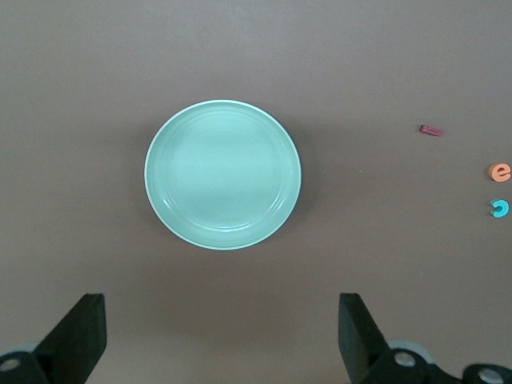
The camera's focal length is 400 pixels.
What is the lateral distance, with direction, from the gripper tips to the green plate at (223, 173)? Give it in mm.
The left/right displacement of the green plate at (223, 173) relative to the tool tip is 23 millimetres left.

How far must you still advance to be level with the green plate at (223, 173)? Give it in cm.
Depth-wise, along the approach, the green plate at (223, 173) lies in front of the fingers by 35.4 centimetres.

